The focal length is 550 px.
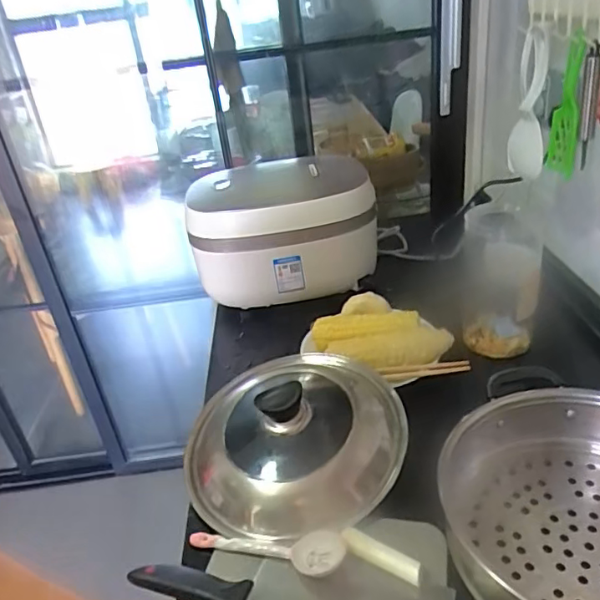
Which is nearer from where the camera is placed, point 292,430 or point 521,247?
point 292,430

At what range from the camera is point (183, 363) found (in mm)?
2006

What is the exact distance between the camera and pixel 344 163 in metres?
0.968

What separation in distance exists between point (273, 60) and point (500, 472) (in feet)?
2.881

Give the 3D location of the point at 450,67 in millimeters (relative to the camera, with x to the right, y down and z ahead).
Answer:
(310, -478, 1131)

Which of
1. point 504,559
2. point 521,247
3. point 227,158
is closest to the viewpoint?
point 504,559

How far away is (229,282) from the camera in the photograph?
0.932m

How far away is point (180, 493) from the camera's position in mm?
1569

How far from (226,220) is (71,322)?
0.734 metres

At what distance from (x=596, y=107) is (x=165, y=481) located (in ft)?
4.672

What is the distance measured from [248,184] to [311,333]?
14.05 inches

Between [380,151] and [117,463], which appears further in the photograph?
[117,463]

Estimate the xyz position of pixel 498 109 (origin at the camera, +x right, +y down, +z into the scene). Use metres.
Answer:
(0.406, -0.390, 1.126)

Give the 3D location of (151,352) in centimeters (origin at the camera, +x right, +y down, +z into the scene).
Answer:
(-54.1, 19.0, 200.7)

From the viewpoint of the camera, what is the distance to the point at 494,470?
0.606 m

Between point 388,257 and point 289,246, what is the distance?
0.945 feet

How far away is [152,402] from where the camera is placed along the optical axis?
1.942 meters

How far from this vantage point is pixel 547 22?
668 mm

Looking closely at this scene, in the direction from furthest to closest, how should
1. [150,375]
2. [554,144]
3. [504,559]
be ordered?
1. [150,375]
2. [554,144]
3. [504,559]

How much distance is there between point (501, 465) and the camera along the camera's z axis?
0.610 m

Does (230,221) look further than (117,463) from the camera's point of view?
No

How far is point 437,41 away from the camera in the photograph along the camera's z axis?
3.696 ft

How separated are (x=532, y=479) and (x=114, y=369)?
1.678 meters
